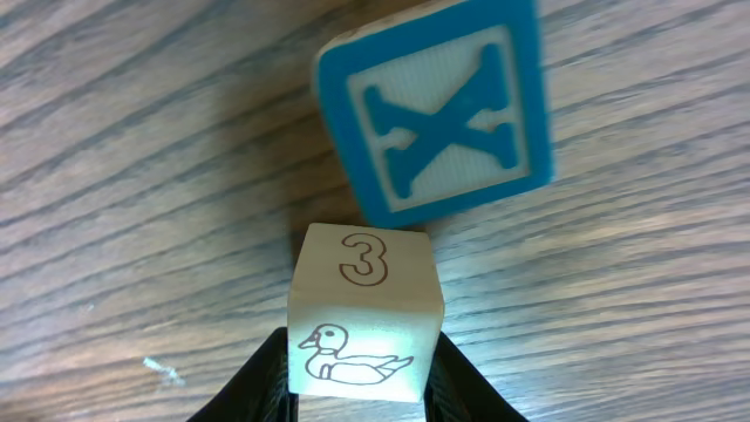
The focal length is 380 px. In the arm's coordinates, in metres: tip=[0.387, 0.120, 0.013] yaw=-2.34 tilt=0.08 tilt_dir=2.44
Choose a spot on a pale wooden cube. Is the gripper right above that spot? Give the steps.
Pale wooden cube: at (366, 294)
Going straight down, the gripper lands at: (371, 349)
Gap right in the image: about -0.001 m
Gap up in the image: about 0.025 m
Image right, in the arm's axes = (cos(yaw), sin(yaw)) = (cos(-2.34), sin(-2.34)) = (-0.696, -0.718)
Image up, in the arm's axes = (-sin(yaw), cos(yaw)) = (0.718, -0.696)
Move = gap right * image right + gap up * image up = -0.001 * (-0.696, -0.718) + 0.025 * (0.718, -0.696) = (0.019, -0.017) m
Goal = tip + move = (0.387, 0.120) + (0.019, -0.017) = (0.406, 0.103) m
Length of the move = sqrt(0.019^2 + (-0.017)^2) = 0.025 m
Lined up (within 0.02 m)? 0.025 >= 0.02, so no
